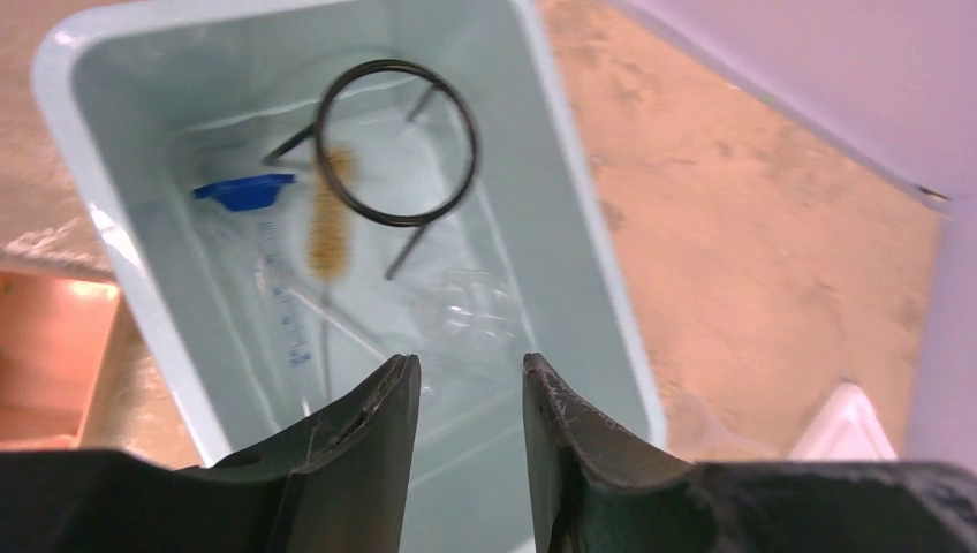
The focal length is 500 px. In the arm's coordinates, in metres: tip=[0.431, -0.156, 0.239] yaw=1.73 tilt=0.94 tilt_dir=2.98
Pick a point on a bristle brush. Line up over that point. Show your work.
Bristle brush: pixel (331, 219)
Spot straight below the gripper: (359, 328)
Offset right in the picture ≈ -0.021 m
Offset up in the picture ≈ 0.075 m
Picture right, in the arm's axes = (cos(yaw), sin(yaw)) = (cos(1.73), sin(1.73)) = (-0.159, 0.987)
Picture up, in the arm's axes = (-sin(yaw), cos(yaw)) = (-0.987, -0.159)
Move = offset right × picture right + offset up × picture up = -0.021 × (-0.159, 0.987) + 0.075 × (-0.987, -0.159) = (-0.071, -0.033) m
Goal = tip + move = (0.431, -0.156) + (-0.071, -0.033) = (0.360, -0.189) m
Length of the move = √((-0.071)² + (-0.033)²) = 0.078 m
Lined up already (within 0.02 m)? 0.078 ≥ 0.02, so no
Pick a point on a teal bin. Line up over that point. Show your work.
Teal bin: pixel (599, 242)
Spot straight below the gripper: (359, 328)
Offset right in the picture ≈ 0.105 m
Offset up in the picture ≈ 0.051 m
Picture right, in the arm's axes = (cos(yaw), sin(yaw)) = (cos(1.73), sin(1.73)) = (-0.159, 0.987)
Picture up, in the arm's axes = (-sin(yaw), cos(yaw)) = (-0.987, -0.159)
Move = offset right × picture right + offset up × picture up = 0.105 × (-0.159, 0.987) + 0.051 × (-0.987, -0.159) = (-0.067, 0.096) m
Goal = tip + move = (0.431, -0.156) + (-0.067, 0.096) = (0.364, -0.060) m
Length of the move = √((-0.067)² + 0.096²) = 0.117 m
Lined up already (within 0.02 m)? 0.117 ≥ 0.02, so no
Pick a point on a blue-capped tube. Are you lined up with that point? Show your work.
Blue-capped tube: pixel (244, 191)
Spot straight below the gripper: (359, 328)
Offset right in the picture ≈ -0.073 m
Offset up in the picture ≈ 0.081 m
Picture right, in the arm's axes = (cos(yaw), sin(yaw)) = (cos(1.73), sin(1.73)) = (-0.159, 0.987)
Picture up, in the arm's axes = (-sin(yaw), cos(yaw)) = (-0.987, -0.159)
Move = offset right × picture right + offset up × picture up = -0.073 × (-0.159, 0.987) + 0.081 × (-0.987, -0.159) = (-0.068, -0.085) m
Goal = tip + move = (0.431, -0.156) + (-0.068, -0.085) = (0.363, -0.241) m
Length of the move = √((-0.068)² + (-0.085)²) = 0.109 m
Lined up (within 0.02 m)? 0.109 ≥ 0.02, so no
